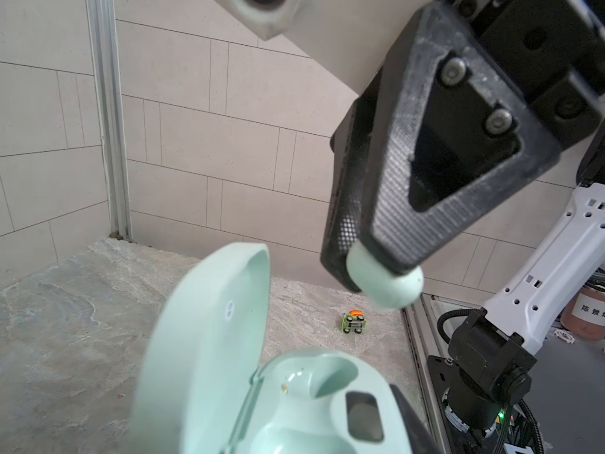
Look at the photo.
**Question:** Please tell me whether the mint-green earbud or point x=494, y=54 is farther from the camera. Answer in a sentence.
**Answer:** As for the mint-green earbud and point x=494, y=54, the farther away is point x=494, y=54.

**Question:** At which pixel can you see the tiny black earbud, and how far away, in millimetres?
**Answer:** I can't tell, because I don't see any tiny black earbud.

